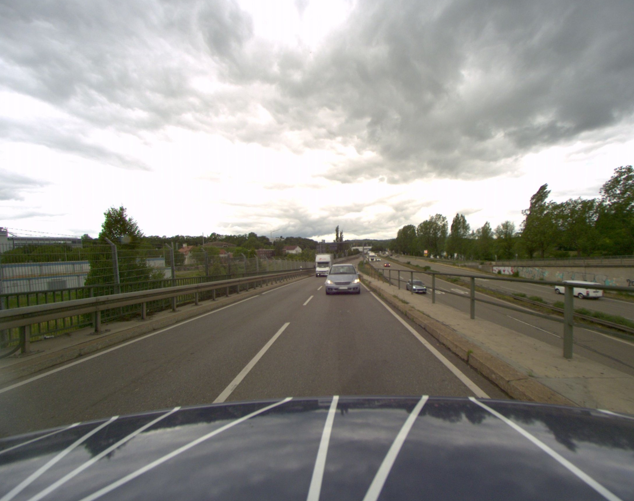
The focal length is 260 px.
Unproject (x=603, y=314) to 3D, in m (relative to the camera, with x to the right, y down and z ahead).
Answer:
(21.84, 4.88, 18.33)

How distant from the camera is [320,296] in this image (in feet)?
44.3

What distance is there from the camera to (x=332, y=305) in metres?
10.5

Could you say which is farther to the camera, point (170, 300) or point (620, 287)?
point (620, 287)

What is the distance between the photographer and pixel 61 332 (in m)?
6.01

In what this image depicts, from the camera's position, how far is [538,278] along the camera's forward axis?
4373 centimetres

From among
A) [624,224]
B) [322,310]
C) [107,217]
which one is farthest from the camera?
[624,224]

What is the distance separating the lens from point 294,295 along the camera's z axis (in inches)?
567

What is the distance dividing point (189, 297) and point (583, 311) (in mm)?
28098

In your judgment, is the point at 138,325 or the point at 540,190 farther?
the point at 540,190

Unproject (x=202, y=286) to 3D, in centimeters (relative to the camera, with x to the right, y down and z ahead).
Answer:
(-428, 140, 1025)

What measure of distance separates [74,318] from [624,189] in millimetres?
66893

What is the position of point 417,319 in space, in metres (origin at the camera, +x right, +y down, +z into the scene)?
(2.60, 1.79, 6.54)

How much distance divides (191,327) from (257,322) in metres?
1.77

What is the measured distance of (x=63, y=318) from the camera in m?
5.37

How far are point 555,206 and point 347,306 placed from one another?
61581 millimetres

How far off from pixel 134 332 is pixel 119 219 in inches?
261

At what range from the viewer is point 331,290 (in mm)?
13006

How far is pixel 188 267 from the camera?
1124 centimetres

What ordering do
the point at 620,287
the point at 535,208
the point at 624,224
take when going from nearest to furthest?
the point at 620,287
the point at 624,224
the point at 535,208

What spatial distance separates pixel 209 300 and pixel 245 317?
407 cm

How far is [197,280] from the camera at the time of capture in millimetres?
11287

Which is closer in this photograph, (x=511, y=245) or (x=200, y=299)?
(x=200, y=299)
